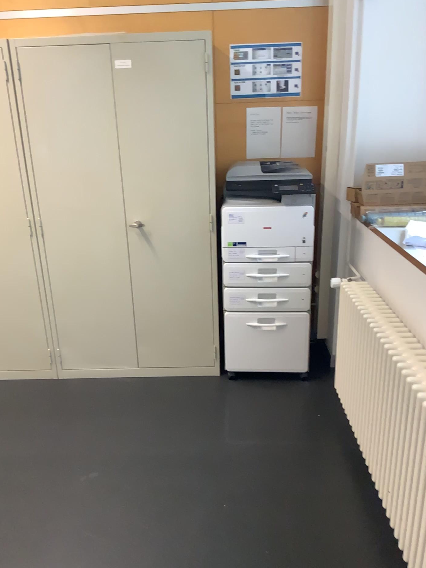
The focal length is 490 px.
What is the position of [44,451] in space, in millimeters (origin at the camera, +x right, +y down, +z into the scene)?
(-805, 799, 2326)

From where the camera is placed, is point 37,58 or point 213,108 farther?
point 213,108

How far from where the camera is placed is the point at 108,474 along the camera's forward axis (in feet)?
7.11

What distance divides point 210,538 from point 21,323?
1722mm

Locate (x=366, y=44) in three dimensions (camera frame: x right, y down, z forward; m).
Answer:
(0.78, -1.22, 2.47)

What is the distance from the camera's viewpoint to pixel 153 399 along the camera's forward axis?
276cm

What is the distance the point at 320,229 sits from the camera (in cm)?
296

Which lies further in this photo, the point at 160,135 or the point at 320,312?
the point at 320,312

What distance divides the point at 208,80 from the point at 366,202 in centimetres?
106

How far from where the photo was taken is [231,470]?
218cm

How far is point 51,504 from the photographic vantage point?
2.01m

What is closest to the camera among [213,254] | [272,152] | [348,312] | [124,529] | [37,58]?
[124,529]

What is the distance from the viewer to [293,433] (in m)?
2.41

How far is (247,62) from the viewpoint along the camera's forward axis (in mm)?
2862

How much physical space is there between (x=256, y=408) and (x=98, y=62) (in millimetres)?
1963

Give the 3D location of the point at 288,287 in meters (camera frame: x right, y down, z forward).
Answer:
(0.42, 0.02, 2.70)

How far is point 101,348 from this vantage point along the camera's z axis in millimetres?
2949

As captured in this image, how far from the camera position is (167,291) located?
282cm

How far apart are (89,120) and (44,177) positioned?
399 mm

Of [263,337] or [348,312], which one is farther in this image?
[263,337]

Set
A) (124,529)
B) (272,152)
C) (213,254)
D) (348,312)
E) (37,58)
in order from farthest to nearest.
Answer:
(272,152)
(213,254)
(37,58)
(348,312)
(124,529)

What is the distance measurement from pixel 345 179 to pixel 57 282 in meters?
1.75

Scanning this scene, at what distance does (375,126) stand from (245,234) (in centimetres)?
90
